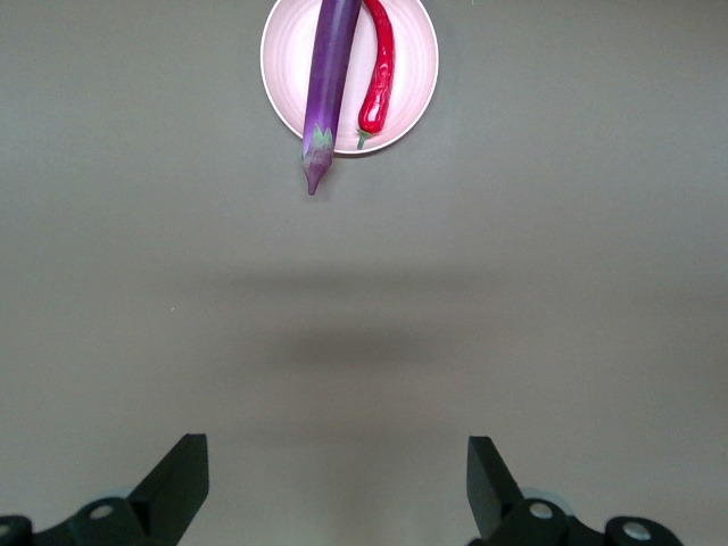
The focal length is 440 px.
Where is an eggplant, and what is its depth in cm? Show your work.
Location: (327, 99)
Opposite edges: (309, 92), (341, 98)
Apparent size = √((341 - 309)² + (98 - 92)²) = 33 px
Actual size ≈ 3.5 cm
Distance from the camera = focal length · actual size / apparent size = 440 · 3.5 / 33 = 46.7 cm
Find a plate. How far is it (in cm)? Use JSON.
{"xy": [287, 44], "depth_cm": 49.6}
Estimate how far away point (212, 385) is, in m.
0.58
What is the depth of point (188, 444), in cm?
14.0
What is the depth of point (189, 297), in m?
0.56
